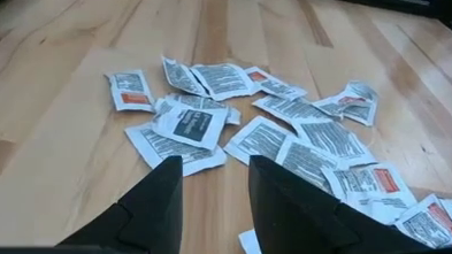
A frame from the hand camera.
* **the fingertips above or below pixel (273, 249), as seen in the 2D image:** above
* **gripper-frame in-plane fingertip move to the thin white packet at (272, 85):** 7.0 cm right, then 4.1 cm down
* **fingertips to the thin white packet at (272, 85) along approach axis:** 23.5 cm
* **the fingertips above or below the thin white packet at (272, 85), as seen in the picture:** below
